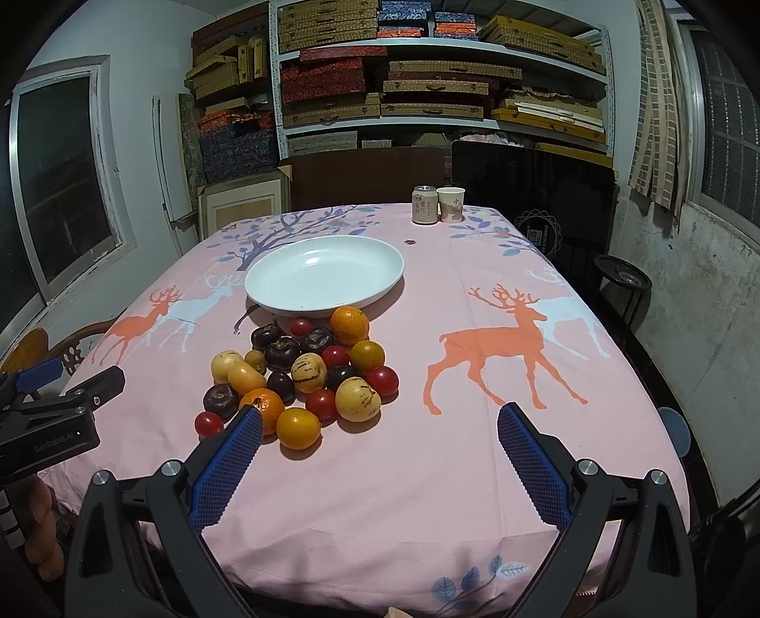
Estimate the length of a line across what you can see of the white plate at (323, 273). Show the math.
Real size ~ 25.4 cm
Edge pixels: (247, 293), (403, 258)
Size in pixels = sqrt((403 - 247)**2 + (293 - 258)**2) = 160 px
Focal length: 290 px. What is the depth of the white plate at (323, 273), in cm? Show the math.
Depth = focal length * real size / size in pixels = 290 * 25.4 / 160 = 46.0 cm
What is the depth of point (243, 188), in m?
1.418
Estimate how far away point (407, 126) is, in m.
1.315
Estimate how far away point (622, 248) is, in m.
1.263
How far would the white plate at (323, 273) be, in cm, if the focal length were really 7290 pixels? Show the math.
Depth = focal length * real size / size in pixels = 7290 * 25.4 / 160 = 1157.3 cm
